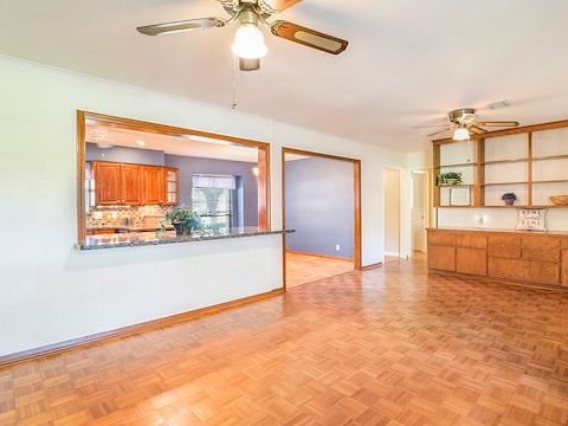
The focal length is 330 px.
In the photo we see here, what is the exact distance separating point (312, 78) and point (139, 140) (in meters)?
4.36

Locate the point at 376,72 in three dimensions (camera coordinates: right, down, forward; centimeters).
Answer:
(83, -124, 288)

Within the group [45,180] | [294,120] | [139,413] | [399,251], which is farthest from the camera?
[399,251]

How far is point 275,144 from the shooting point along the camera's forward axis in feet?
15.3

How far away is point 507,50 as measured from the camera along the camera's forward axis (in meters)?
2.38

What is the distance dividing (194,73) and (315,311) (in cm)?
279

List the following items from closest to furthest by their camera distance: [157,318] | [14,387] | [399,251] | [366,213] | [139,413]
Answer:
1. [139,413]
2. [14,387]
3. [157,318]
4. [366,213]
5. [399,251]

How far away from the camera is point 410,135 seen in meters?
5.41

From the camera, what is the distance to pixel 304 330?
3313 mm

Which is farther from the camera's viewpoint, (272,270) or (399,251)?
(399,251)

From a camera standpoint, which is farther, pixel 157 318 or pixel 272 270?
pixel 272 270

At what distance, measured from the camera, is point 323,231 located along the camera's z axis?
756 centimetres

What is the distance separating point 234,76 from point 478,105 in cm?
278

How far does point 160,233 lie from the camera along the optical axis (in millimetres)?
4192

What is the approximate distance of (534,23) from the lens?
2.02 meters

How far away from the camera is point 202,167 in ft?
27.6

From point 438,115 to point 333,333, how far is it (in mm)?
3017

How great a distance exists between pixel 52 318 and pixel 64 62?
7.10 feet

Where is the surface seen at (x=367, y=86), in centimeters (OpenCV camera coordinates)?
(83, -125, 323)

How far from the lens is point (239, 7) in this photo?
1.84 metres

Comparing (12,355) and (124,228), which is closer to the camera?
(12,355)

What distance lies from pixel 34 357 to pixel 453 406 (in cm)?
324

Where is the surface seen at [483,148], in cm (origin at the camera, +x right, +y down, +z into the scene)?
(345, -111, 544)
